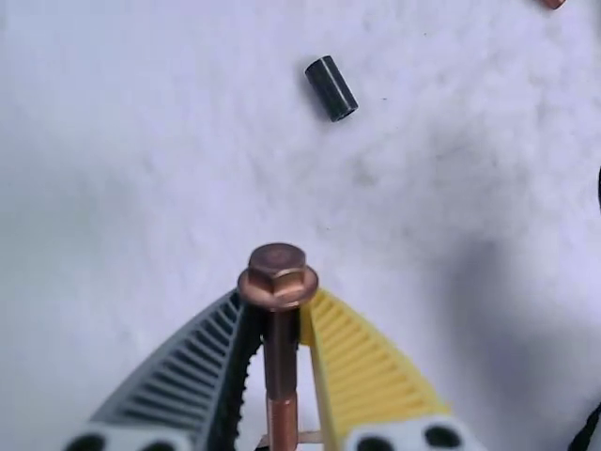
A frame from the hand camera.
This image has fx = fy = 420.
Judging by eye, pixel (403, 87) is 26 centimetres from the camera.
Judging by eye, the held bolt seen at (278, 278) is 11 centimetres from the camera.
Judging by eye, pixel (212, 113) is 26 centimetres from the camera.
Judging by eye, pixel (470, 69) is 26 centimetres from the camera.
Judging by eye, pixel (16, 296) is 27 centimetres from the camera.
Judging by eye, pixel (384, 68) is 26 centimetres from the camera.
Pixel (536, 388) lies at roughly 28 centimetres from the camera.
